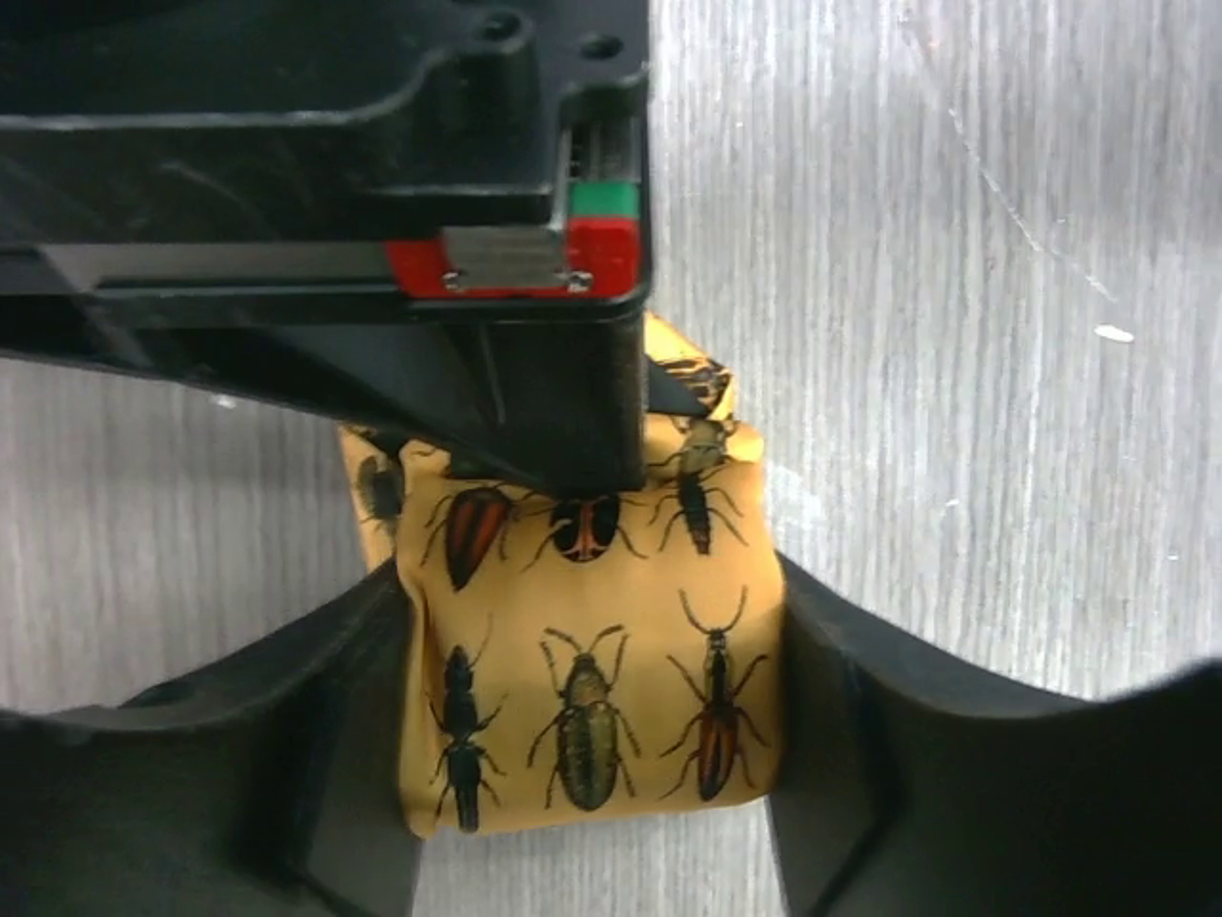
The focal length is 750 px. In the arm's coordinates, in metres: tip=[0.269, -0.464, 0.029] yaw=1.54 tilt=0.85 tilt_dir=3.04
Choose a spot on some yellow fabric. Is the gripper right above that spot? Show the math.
Yellow fabric: at (631, 726)
Spot straight below the gripper: (596, 554)
Offset right in the image ≈ 0.002 m
Offset up in the image ≈ -0.019 m
Image right, in the arm's axes = (cos(yaw), sin(yaw)) = (cos(1.54), sin(1.54)) = (0.031, 1.000)
Image up, in the arm's axes = (-sin(yaw), cos(yaw)) = (-1.000, 0.031)
Move = offset right × image right + offset up × image up = 0.002 × (0.031, 1.000) + (-0.019) × (-1.000, 0.031) = (0.019, 0.001) m
Goal = tip + move = (0.269, -0.464) + (0.019, 0.001) = (0.288, -0.463) m
Length of the move = √(0.019² + 0.001²) = 0.019 m
Lined up (within 0.02 m)? 0.019 < 0.02, so yes
